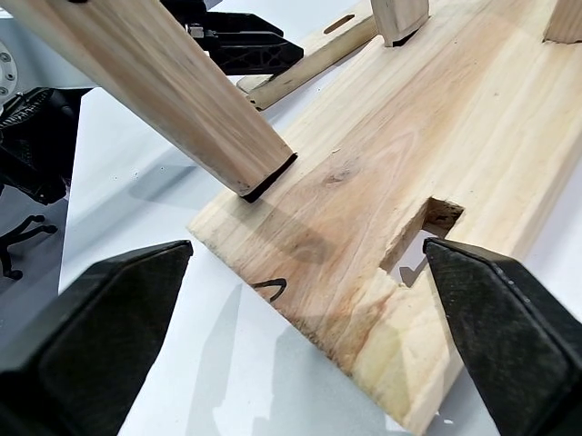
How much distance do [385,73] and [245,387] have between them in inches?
7.83

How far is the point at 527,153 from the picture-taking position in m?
0.110

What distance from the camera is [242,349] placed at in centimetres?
13.2

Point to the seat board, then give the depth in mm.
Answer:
[436,136], 131 mm

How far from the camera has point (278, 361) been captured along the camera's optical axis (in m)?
0.122

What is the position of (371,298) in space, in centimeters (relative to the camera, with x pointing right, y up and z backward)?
(2.7, -2.4, -10.0)

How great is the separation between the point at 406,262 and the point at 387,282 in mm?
20

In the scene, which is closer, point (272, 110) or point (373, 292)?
point (373, 292)

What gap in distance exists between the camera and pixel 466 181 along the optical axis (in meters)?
0.113

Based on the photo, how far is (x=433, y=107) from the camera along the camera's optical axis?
0.144 m

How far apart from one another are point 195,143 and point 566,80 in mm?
170

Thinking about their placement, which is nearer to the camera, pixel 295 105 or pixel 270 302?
pixel 270 302

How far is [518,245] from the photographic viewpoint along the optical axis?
94 mm

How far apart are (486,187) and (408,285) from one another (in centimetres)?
4.9

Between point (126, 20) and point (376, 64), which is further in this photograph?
point (376, 64)

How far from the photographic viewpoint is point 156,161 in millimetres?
296

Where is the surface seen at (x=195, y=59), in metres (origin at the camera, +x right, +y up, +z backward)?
(-0.043, 0.073, -0.116)

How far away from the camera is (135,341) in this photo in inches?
2.66

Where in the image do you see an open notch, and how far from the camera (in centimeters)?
(423,228), 12.2 centimeters
